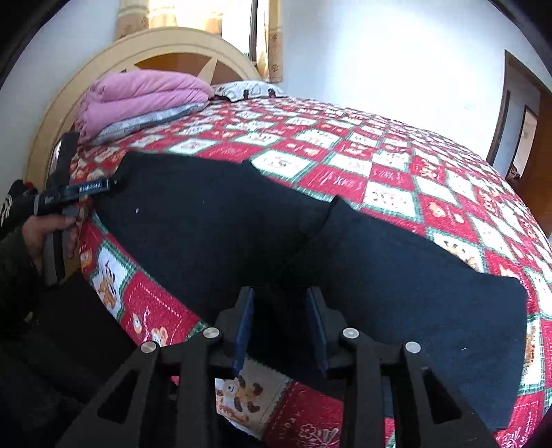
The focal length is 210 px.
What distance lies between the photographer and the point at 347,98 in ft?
6.08

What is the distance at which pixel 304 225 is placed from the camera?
18.9 cm

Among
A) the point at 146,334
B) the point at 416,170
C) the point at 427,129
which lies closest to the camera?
the point at 146,334

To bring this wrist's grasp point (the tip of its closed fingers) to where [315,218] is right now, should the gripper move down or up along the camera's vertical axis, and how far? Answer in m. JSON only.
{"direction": "up", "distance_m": 0.053}

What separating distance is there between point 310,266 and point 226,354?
0.338 ft

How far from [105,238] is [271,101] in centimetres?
113.4

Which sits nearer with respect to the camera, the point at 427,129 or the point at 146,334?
the point at 146,334

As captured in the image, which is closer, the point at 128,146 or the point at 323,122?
the point at 128,146

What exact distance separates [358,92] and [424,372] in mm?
2470

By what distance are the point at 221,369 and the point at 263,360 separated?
0.07 meters

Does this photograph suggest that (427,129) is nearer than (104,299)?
No

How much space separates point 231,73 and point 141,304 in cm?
166.1

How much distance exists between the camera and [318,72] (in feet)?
5.85

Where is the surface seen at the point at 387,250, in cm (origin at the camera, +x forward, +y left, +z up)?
(16.5, -9.5, -1.2)

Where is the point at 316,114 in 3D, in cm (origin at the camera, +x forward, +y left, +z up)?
(74.3, -15.7, 49.2)

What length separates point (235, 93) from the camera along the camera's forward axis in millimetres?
937

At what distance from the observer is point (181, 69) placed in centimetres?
86.1

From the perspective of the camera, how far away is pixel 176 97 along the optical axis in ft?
2.01

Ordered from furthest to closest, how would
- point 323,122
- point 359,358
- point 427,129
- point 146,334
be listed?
point 427,129 > point 323,122 > point 146,334 > point 359,358

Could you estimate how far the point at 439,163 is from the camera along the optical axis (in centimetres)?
42.9

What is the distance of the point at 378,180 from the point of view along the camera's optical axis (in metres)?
0.31

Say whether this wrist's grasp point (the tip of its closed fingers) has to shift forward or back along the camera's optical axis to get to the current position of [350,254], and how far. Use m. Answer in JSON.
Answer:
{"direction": "forward", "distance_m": 0.033}

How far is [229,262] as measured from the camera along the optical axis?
0.17 m

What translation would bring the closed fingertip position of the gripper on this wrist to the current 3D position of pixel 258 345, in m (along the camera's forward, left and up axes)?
(0.005, 0.015, -0.039)

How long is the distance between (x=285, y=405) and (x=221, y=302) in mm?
90

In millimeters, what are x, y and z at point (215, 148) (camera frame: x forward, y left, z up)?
(353, 115, 161)

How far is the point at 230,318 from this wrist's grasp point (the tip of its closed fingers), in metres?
0.05
